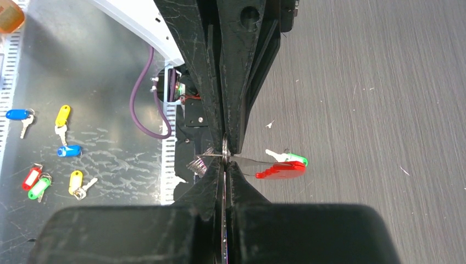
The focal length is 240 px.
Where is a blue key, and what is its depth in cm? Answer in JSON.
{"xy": [67, 150], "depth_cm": 48.6}
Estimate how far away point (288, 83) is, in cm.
52.9
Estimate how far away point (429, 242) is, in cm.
45.9
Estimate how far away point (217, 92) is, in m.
0.121
